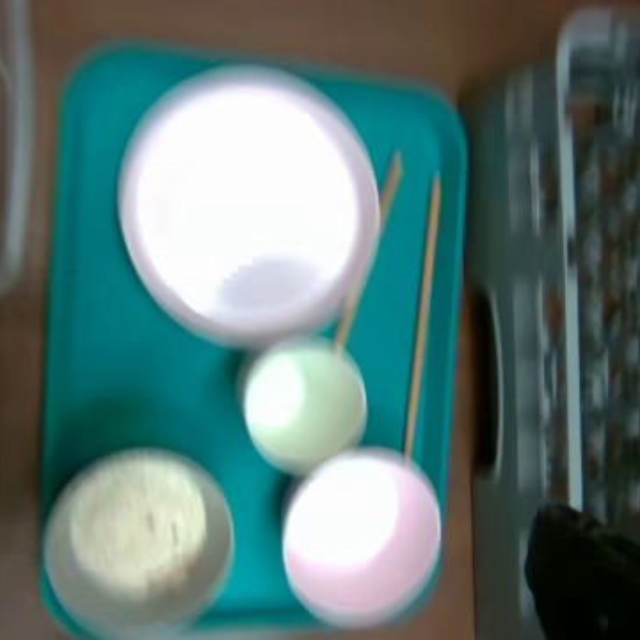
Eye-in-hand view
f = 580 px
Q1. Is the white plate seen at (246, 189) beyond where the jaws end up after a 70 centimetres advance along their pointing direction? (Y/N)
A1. N

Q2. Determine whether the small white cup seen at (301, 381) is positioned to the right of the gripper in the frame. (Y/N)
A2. Y

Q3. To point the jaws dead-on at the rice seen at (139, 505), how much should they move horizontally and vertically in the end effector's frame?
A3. The in-plane displacement from the gripper axis to the rice seen at (139, 505) amounts to 8.1 centimetres left and 22.0 centimetres down.

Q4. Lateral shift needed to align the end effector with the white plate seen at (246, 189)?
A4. The left-right offset of the white plate seen at (246, 189) with respect to the end effector is 0.7 centimetres left.

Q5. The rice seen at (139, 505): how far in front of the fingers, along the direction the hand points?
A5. Projected onto the approach axis, the distance from the fingertips to the rice seen at (139, 505) comes to 23.4 centimetres.

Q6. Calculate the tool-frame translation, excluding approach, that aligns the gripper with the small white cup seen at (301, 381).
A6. To center the small white cup seen at (301, 381) on the tool axis, the gripper moves 2.8 centimetres right and 11.4 centimetres down.

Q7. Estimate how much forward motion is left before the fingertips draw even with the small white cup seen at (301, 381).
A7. Along where the gripper points, the separation between its tips and the small white cup seen at (301, 381) is 22.8 centimetres.

